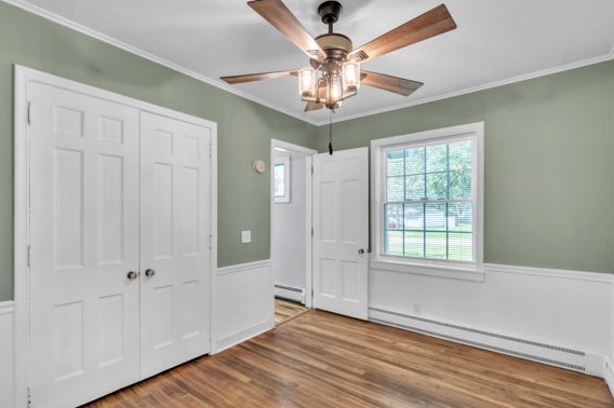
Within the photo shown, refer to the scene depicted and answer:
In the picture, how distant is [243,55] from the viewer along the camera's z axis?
2468 mm

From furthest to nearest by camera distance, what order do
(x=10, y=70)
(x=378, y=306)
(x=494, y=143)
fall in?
(x=378, y=306) > (x=494, y=143) > (x=10, y=70)

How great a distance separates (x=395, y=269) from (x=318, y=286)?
109 centimetres

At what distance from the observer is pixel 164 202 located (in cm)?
254

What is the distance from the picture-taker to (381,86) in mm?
2091

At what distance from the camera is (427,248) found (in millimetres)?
3478

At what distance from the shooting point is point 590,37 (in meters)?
2.29

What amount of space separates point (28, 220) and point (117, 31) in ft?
4.62

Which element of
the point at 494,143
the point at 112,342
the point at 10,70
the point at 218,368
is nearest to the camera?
the point at 10,70

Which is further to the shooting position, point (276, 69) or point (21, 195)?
point (276, 69)

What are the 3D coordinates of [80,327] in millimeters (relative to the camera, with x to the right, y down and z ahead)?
(-1548, 847, 2055)

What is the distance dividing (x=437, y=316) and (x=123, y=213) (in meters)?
3.20

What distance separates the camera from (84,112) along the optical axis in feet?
6.88

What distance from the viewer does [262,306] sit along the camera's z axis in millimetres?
3415

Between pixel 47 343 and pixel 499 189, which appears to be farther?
pixel 499 189

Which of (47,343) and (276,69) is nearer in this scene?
(47,343)

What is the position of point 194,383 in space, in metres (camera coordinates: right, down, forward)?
(-0.89, 1.42, 2.38)

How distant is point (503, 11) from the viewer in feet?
6.47

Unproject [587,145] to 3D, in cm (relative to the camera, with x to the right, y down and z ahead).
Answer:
(236, -50, 265)

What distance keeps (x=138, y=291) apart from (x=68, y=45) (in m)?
1.80

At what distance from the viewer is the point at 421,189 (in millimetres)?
3538

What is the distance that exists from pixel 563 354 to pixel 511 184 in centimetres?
154

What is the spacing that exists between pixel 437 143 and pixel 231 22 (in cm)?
244
